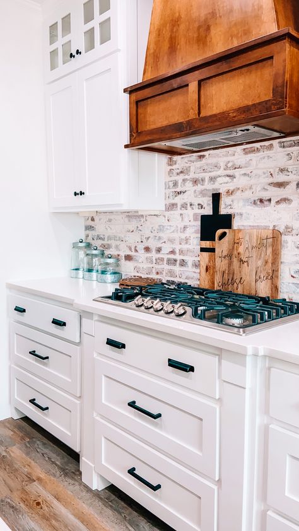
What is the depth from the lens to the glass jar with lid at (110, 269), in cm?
280.7
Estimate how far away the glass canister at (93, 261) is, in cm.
296.7
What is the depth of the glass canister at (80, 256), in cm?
312.3
